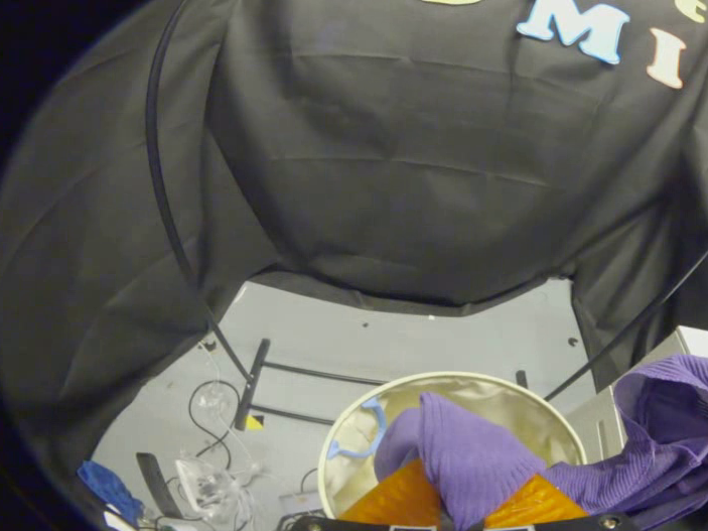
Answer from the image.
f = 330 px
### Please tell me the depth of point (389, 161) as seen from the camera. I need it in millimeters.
Around 865 mm.

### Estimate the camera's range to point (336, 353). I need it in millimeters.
I'd say 860 mm.

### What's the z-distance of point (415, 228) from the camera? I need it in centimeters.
It's 96.0 cm away.

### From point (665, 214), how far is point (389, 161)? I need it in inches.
Somewhere around 40.2 in.

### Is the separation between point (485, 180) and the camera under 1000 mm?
Yes

